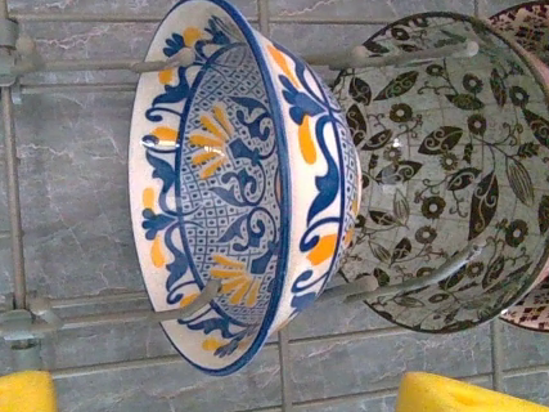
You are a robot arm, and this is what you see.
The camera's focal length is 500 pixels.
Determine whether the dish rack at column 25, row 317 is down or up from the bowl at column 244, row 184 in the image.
down
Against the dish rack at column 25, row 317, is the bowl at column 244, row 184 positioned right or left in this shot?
right
